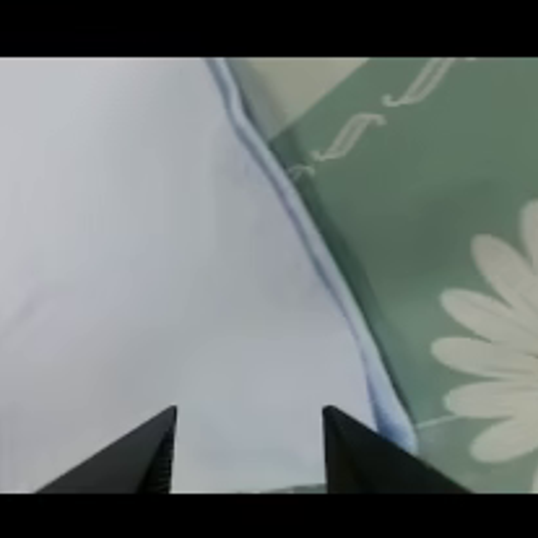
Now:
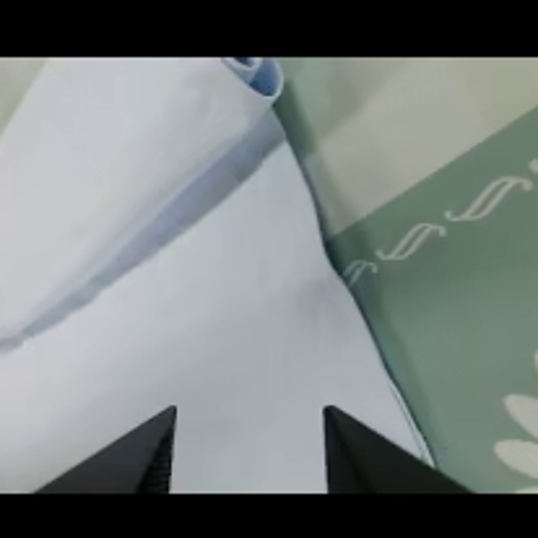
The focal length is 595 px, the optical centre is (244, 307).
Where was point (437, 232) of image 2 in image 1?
[383, 123]
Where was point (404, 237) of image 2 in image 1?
[349, 134]
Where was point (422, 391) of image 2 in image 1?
[380, 298]
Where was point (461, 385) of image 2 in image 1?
[419, 287]
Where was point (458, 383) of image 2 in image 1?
[416, 285]
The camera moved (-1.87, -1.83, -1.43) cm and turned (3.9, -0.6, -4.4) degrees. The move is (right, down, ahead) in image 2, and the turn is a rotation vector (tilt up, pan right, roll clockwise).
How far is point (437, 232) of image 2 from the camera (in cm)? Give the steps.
Match in image 1: (383, 123)
Lens distortion: small
Corrected for the turn = (383, 123) rotated by (-3.9, 0.6, 4.4) degrees = (399, 177)
Disparity in y = 177 − 232 = -55 px
Pixels from centre = 177 − 307 = -130 px
Depth = (focal length × move down − pixels from centre × move ahead) / disparity = (595 × (-1.83) − (-130) × (-1.43)) / (-55) = (-1088.85 − 185.9) / (-55) = -1274.75 / (-55) = 23.2 cm
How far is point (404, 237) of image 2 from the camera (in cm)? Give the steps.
Match in image 1: (349, 134)
Lens distortion: small
Corrected for the turn = (349, 134) rotated by (-3.9, 0.6, 4.4) degrees = (365, 185)
Disparity in y = 185 − 237 = -52 px
Pixels from centre = 185 − 307 = -122 px
Depth = (focal length × move down − pixels from centre × move ahead) / disparity = (595 × (-1.83) − (-122) × (-1.43)) / (-52) = (-1088.85 − 174.46) / (-52) = -1263.31 / (-52) = 24.3 cm
